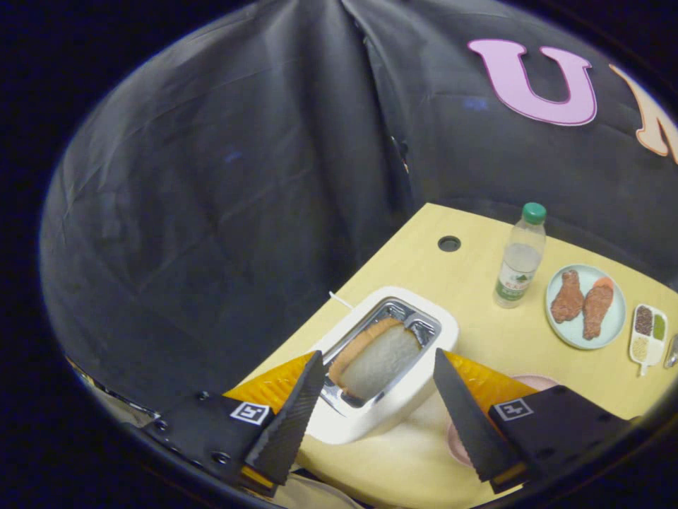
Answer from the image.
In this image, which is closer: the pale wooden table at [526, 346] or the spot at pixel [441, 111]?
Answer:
Looks like the pale wooden table at [526, 346].
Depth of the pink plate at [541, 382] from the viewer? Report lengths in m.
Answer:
That's 0.187 meters.
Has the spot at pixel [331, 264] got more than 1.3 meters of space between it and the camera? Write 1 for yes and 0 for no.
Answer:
0
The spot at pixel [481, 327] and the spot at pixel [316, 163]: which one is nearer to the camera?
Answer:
The spot at pixel [481, 327], by the look of it.
